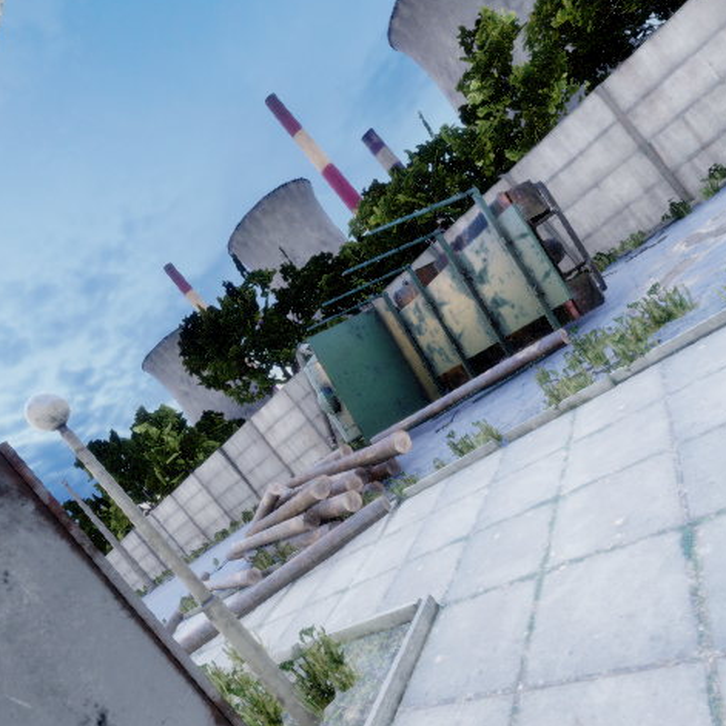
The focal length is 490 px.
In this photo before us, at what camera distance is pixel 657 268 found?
9578mm

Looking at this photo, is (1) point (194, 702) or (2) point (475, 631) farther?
(2) point (475, 631)

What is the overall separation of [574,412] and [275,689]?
14.5 feet

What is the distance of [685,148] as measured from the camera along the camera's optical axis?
1297cm

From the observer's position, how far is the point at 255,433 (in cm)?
2271

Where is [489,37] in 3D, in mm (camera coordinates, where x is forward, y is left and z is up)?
(15830, -3673, 9485)

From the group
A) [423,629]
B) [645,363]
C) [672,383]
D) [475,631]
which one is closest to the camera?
[475,631]

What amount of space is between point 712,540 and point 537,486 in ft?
7.04

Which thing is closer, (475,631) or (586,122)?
(475,631)

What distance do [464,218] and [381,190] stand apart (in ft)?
14.1

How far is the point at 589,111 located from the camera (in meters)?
13.5

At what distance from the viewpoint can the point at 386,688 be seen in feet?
10.7

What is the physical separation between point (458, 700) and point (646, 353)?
14.0ft

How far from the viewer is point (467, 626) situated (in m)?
3.54

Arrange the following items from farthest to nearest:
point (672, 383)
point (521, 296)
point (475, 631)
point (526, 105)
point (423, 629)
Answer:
point (526, 105) → point (521, 296) → point (672, 383) → point (423, 629) → point (475, 631)

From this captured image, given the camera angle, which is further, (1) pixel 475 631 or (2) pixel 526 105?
(2) pixel 526 105

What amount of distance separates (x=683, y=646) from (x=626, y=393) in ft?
11.6

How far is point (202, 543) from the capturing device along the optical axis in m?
26.0

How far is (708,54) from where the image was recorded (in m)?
12.3

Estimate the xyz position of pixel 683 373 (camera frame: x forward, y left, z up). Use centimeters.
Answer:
(489, -305, -14)

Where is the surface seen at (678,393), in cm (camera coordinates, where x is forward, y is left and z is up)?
(458, -283, -31)

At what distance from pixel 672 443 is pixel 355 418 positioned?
9.58 m

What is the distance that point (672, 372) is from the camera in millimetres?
5085
